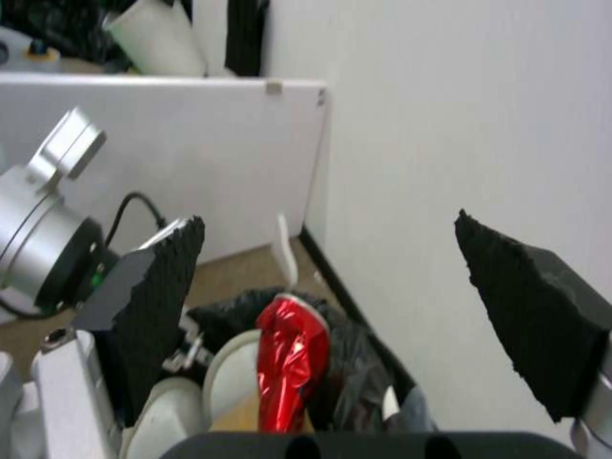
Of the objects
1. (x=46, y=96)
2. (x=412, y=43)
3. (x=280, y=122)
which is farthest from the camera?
(x=280, y=122)

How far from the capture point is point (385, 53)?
2.229ft

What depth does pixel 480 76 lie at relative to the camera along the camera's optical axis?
52.3 cm

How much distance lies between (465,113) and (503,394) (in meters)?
0.390

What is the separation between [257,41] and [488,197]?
845 mm

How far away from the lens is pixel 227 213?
84.3cm

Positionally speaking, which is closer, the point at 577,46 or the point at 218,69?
the point at 577,46

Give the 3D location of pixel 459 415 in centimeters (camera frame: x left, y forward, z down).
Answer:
(-32.0, 64.4, 28.9)

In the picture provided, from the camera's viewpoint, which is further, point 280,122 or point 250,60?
point 250,60

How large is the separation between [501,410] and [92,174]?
849 mm

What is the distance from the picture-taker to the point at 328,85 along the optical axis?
2.773ft

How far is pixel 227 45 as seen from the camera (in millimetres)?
1227

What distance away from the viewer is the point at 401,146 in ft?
2.211

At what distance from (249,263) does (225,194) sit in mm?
216

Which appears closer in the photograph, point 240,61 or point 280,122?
point 280,122

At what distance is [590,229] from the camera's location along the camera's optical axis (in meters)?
0.431

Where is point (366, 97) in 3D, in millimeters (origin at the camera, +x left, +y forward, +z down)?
(-143, 741, -239)

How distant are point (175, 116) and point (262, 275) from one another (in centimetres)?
44.2

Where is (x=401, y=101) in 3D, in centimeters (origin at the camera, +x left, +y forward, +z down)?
(-20.3, 66.0, -20.6)

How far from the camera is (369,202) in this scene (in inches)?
30.57

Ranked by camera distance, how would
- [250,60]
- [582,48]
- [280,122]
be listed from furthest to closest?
[250,60] → [280,122] → [582,48]

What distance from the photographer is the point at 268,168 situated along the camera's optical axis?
84.8 cm

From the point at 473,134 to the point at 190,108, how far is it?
55.5 centimetres
